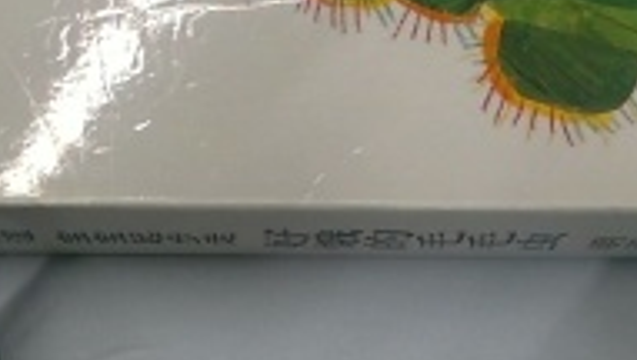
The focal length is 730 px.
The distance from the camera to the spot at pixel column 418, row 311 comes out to 4 inches.
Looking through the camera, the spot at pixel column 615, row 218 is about 4 inches away.
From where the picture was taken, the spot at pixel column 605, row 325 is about 4 inches away.
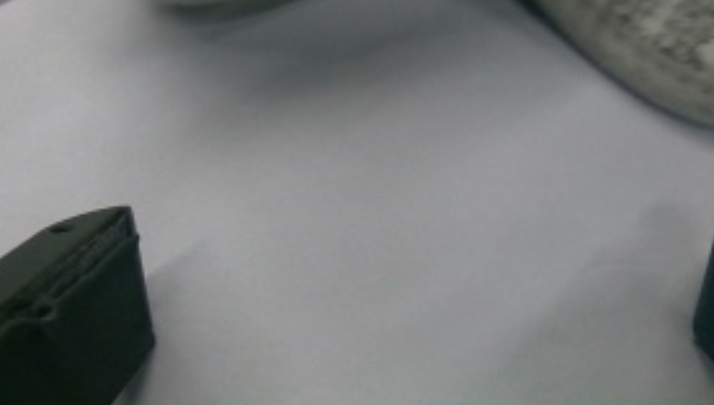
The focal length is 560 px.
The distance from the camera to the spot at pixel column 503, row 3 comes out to 5 inches.
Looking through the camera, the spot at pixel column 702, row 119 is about 4 inches away.
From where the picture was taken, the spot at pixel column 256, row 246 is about 4 inches away.
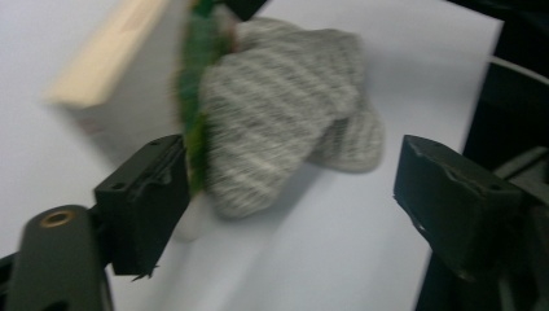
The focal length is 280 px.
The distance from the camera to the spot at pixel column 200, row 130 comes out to 7 inches.
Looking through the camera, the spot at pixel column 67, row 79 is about 4 inches away.
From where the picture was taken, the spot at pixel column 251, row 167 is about 7 inches away.
